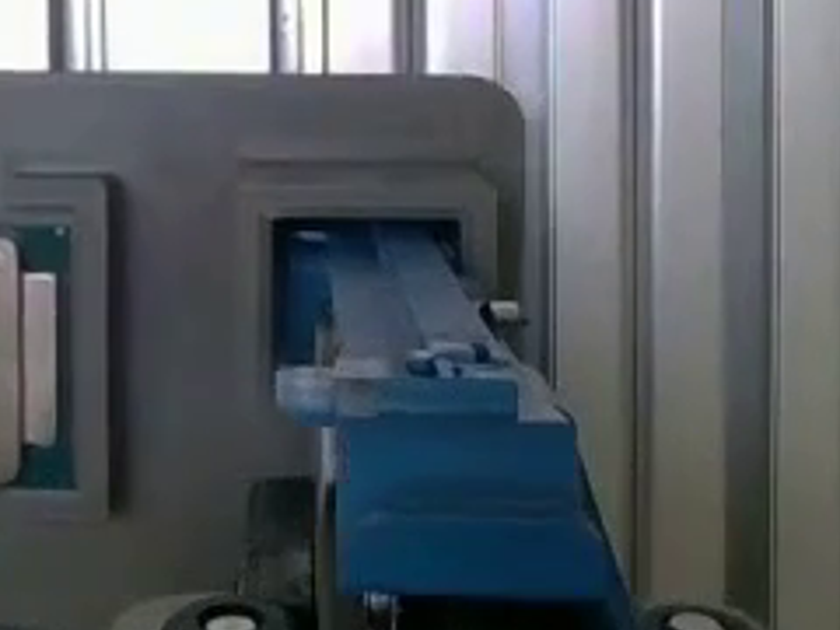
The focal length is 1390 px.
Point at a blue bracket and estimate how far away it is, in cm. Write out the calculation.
Location: (477, 614)
Edges: (334, 577), (603, 536)
Size in pixels = √((603 − 334)² + (577 − 536)²) = 272 px
True size ≈ 2.2 cm
Distance from the camera = focal length × true size ÷ size in pixels = 1390 × 2.2 ÷ 272 = 11.2 cm
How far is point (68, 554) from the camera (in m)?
0.242
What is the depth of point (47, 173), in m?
0.240
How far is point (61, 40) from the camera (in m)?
0.248
